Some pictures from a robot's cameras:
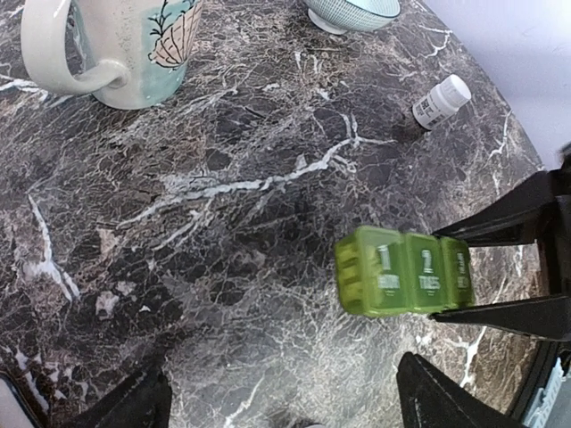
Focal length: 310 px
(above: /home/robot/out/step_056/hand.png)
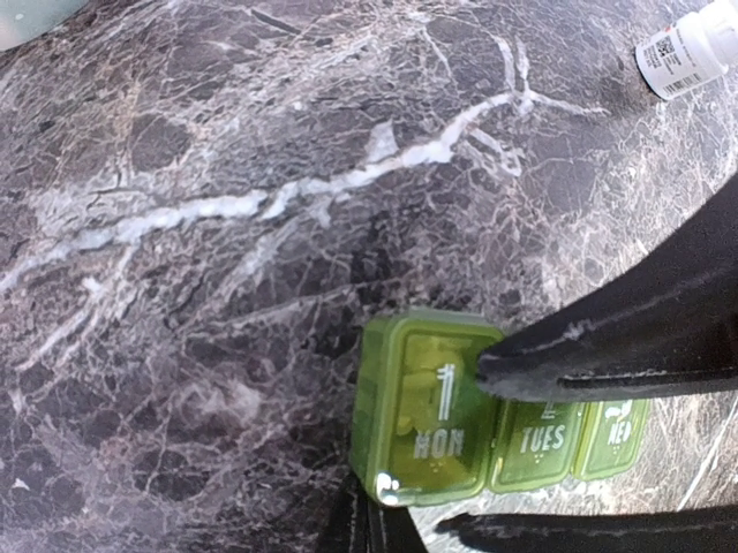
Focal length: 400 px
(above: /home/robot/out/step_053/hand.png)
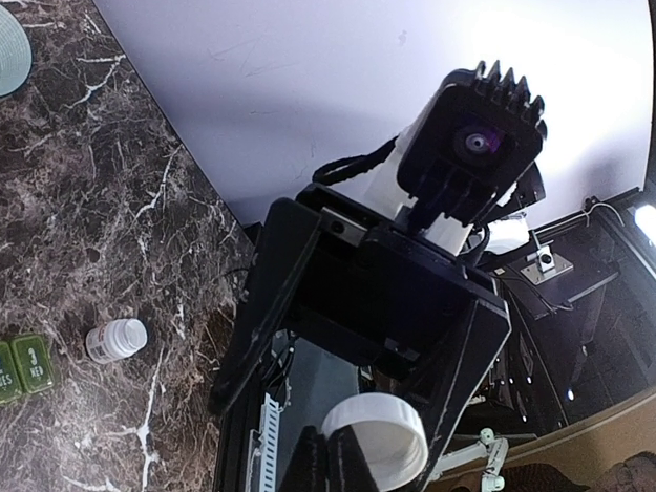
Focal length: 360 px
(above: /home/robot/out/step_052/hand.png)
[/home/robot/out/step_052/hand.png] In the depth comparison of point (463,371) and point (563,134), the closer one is point (463,371).
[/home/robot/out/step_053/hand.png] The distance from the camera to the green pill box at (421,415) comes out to 7.5 cm.
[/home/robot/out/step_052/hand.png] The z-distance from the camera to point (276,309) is 11.4 cm.
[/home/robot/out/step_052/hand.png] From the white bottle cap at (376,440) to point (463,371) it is 4.7 cm.
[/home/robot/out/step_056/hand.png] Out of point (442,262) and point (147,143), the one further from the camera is point (147,143).
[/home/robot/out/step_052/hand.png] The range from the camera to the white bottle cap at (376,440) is 8.6 cm.
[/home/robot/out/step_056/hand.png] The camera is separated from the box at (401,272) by 13.2 cm.
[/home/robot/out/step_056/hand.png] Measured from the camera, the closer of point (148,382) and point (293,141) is point (148,382).
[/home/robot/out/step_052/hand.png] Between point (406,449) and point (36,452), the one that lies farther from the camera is point (36,452).
